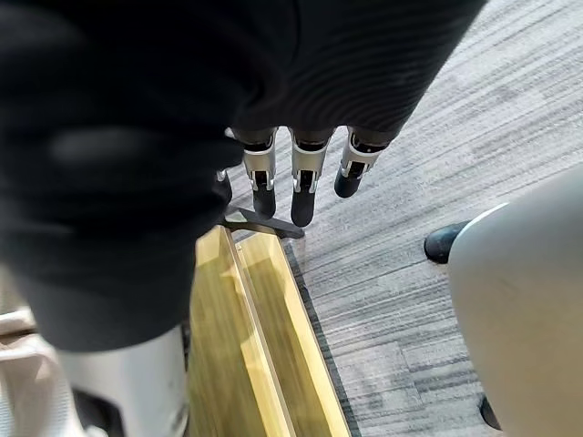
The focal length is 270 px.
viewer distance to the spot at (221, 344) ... 35.7 cm
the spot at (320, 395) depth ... 47.6 cm
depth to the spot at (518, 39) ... 45.8 cm
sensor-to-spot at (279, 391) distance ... 34.3 cm
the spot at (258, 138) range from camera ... 10.3 cm
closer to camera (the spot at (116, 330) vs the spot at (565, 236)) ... the spot at (116, 330)
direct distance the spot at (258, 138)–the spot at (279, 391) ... 33.7 cm
